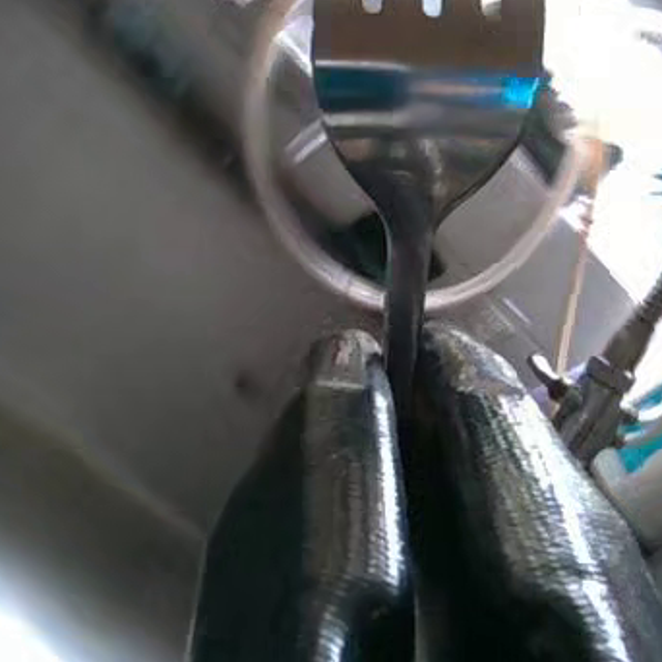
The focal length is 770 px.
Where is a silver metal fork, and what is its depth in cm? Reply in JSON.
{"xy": [422, 95], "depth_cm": 10.7}
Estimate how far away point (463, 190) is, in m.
0.109
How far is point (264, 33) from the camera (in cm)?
44.3
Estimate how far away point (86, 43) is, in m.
0.441
